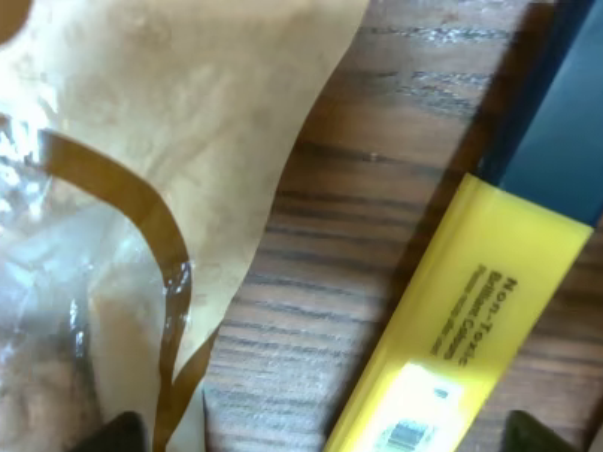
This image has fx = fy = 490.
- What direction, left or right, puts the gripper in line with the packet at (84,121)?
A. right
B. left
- B
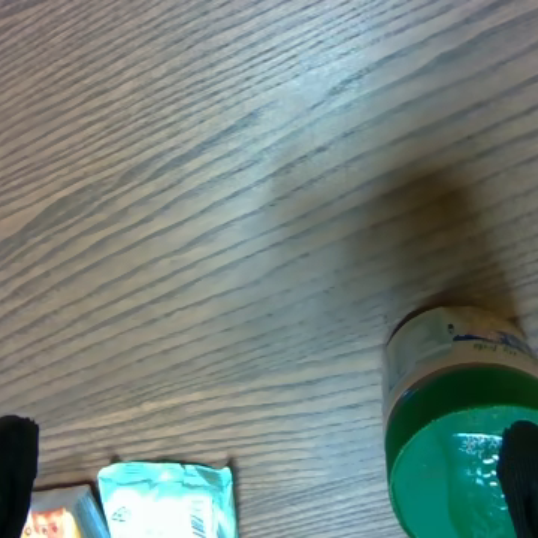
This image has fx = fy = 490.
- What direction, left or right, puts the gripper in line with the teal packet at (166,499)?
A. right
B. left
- B
